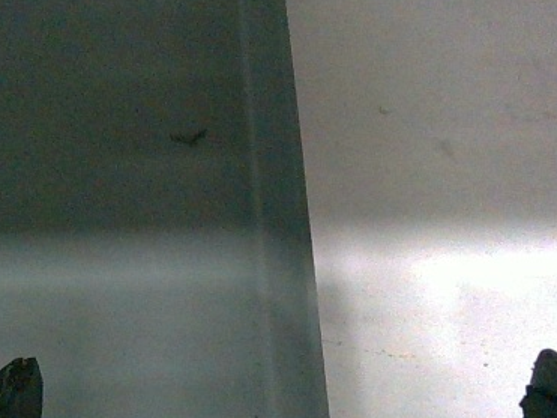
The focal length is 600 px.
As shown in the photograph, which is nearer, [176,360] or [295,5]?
[176,360]

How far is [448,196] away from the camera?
0.142m

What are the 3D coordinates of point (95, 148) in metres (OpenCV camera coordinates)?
(-0.043, -0.014, 0.138)

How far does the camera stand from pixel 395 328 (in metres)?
0.129

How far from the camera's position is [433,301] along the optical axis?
0.132 meters

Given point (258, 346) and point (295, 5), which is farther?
point (295, 5)

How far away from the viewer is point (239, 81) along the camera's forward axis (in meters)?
0.147

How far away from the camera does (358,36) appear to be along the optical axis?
158mm

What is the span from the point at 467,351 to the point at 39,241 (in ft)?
0.310

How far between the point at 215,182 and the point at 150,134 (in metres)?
0.020

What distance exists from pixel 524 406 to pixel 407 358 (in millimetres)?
28

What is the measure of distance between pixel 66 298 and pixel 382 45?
9.9cm

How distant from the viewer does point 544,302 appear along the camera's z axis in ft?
0.441

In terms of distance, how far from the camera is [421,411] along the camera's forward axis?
122mm

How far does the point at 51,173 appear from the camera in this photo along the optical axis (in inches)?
5.30

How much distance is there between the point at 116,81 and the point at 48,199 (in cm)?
3.4

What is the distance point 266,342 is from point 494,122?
7.8cm

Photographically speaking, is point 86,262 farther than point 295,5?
No

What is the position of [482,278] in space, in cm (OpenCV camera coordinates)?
(4.4, 1.5, 13.5)

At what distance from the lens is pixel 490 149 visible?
0.148 metres

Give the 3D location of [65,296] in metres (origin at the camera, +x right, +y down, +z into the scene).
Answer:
(-0.045, 0.019, 0.124)
